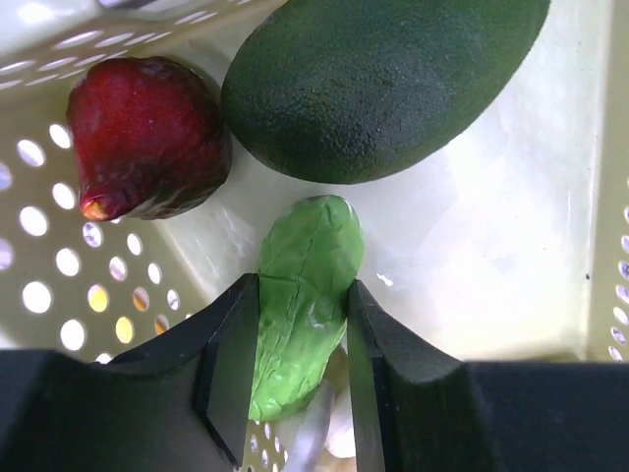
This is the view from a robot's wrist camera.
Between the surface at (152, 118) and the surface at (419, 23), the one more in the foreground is the surface at (419, 23).
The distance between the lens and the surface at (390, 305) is 19.9 centimetres.
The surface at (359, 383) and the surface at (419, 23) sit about 8.6 centimetres from each other.
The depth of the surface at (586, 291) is 20.3 centimetres.
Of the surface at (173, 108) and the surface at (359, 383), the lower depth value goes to the surface at (359, 383).
